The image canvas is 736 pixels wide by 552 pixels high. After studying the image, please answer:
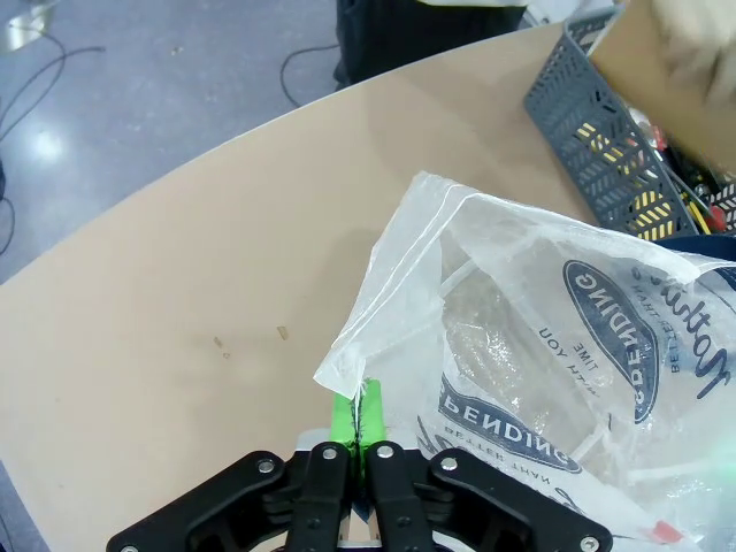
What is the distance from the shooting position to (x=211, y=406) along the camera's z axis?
0.340 metres

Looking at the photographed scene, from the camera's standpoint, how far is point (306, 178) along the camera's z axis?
1.258 ft

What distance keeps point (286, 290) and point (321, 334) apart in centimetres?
4.9

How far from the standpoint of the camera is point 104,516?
1.007 feet

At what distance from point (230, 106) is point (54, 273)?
1.224 m

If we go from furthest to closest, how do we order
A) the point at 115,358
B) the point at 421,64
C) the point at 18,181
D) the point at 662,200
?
the point at 18,181, the point at 421,64, the point at 115,358, the point at 662,200

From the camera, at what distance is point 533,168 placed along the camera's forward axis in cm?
40.5

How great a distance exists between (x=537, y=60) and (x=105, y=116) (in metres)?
1.578

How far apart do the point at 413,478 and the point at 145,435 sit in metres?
0.324

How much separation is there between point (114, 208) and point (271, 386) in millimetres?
235

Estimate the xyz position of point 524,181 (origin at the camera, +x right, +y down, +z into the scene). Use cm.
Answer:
(17.2, -10.8, 40.1)

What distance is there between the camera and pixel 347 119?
398 mm

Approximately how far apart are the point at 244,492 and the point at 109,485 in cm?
34.1

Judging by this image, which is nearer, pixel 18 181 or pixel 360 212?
pixel 360 212

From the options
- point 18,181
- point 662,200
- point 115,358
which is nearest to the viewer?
point 662,200

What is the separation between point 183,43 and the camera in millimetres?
1415

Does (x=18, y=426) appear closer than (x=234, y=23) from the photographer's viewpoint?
Yes

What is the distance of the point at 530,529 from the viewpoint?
73 mm

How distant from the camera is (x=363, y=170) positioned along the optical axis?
1.279 feet

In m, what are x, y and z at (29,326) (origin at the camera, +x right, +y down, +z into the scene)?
(-0.337, 0.042, 0.331)

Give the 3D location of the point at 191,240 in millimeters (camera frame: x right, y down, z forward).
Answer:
(-155, -40, 363)

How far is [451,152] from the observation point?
40.1 cm

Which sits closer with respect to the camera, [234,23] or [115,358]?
[115,358]
